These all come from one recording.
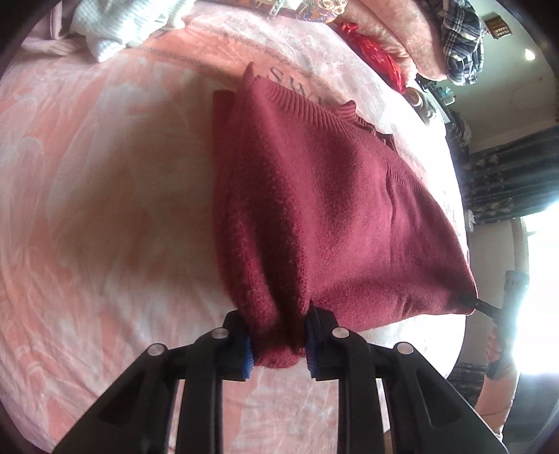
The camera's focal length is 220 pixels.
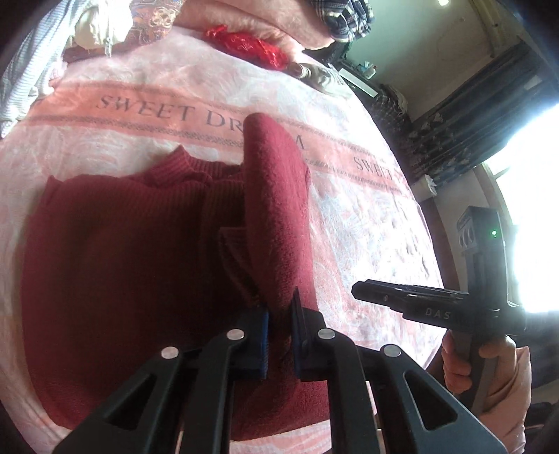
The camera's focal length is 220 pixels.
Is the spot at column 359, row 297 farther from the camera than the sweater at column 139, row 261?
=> yes
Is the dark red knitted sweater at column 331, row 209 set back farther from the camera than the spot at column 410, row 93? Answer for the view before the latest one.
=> no
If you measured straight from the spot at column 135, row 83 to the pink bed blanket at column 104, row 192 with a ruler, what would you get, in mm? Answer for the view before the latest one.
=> 131
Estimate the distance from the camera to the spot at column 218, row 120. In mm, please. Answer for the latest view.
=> 304
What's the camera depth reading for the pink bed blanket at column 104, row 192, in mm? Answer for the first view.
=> 126
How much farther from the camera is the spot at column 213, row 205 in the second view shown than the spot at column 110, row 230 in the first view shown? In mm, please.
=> 71
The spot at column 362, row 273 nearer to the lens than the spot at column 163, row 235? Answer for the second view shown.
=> no
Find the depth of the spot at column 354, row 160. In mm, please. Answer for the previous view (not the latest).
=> 190
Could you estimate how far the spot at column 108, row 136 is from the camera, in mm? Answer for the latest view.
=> 198
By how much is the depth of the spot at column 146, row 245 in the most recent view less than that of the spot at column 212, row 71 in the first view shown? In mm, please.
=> 29
